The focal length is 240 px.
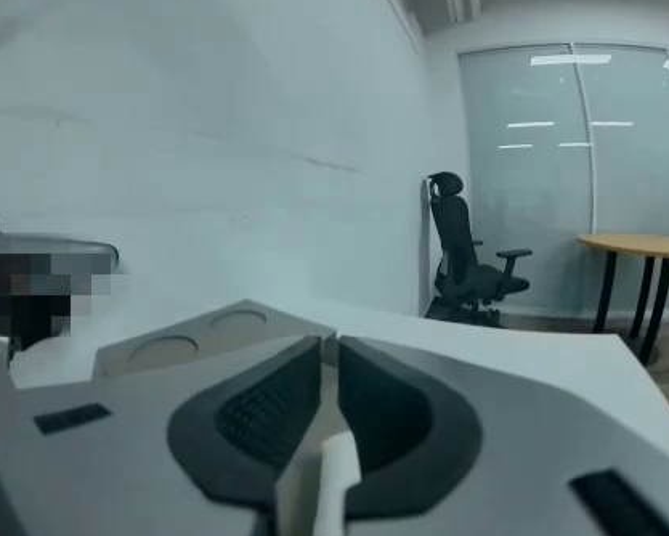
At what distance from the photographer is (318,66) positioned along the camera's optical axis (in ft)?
1.536

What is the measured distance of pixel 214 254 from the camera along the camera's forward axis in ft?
1.140

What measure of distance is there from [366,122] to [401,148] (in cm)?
41.2

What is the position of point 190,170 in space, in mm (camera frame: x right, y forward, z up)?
(-202, 287, 129)

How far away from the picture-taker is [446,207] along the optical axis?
1.330 metres

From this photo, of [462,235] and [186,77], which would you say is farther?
[462,235]

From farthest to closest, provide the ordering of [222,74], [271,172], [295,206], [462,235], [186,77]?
[462,235]
[295,206]
[271,172]
[222,74]
[186,77]

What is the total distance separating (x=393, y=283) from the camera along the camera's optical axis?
110.6cm

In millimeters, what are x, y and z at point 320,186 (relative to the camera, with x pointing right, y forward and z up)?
(-34, 546, 190)

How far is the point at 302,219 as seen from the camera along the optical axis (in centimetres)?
51.1

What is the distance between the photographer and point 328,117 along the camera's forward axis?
53.4cm

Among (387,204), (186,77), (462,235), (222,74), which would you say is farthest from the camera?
(462,235)

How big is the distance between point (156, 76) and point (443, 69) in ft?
7.619

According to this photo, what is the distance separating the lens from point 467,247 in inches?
51.90

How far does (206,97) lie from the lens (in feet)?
0.907

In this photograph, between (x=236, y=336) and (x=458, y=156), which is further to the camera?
(x=458, y=156)

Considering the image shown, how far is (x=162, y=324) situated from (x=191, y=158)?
234 millimetres

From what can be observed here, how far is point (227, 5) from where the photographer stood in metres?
0.245

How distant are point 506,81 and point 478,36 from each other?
19.53 inches

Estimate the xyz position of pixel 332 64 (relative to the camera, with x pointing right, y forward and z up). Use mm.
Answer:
(-2, 515, 545)

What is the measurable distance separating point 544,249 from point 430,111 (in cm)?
147.5

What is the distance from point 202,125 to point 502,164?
84.24 inches

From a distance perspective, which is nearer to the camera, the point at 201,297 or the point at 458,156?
the point at 201,297
